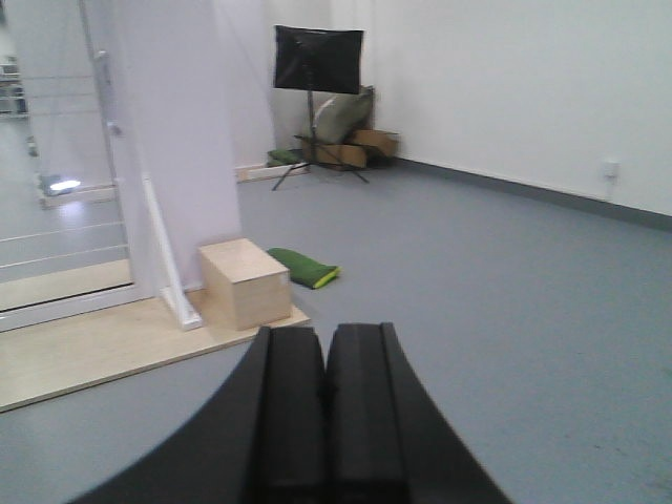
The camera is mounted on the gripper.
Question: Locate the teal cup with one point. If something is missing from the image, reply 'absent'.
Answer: absent

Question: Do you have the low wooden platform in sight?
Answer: Yes.

